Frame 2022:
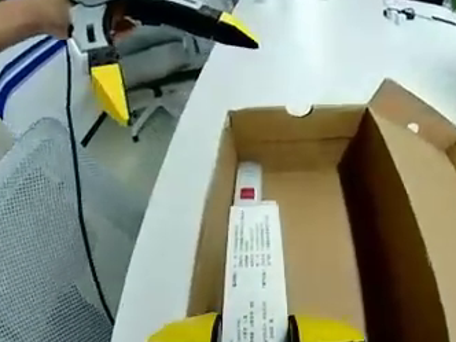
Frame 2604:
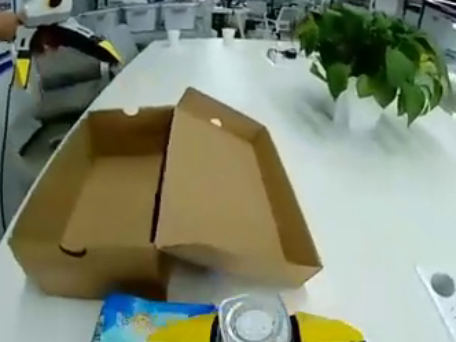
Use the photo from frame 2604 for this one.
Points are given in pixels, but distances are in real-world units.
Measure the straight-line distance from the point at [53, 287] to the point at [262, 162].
roughly 0.339 meters
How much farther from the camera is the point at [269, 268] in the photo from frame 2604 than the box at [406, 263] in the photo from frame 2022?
0.066 meters
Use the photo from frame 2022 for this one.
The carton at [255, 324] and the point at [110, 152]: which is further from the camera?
the point at [110, 152]
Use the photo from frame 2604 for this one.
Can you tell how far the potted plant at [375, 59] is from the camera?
roughly 0.484 meters
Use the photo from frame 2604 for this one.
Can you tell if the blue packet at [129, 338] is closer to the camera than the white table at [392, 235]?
yes
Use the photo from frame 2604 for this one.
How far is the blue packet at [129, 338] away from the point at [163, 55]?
roughly 1.215 meters
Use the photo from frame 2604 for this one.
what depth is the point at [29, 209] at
roughly 0.258 meters
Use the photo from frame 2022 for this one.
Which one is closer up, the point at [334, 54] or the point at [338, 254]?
the point at [338, 254]
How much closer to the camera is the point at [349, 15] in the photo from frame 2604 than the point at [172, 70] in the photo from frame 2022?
1.282 meters
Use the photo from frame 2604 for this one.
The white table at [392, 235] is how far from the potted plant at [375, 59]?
roughly 0.344 meters
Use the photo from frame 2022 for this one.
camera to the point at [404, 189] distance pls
roughly 0.194 meters
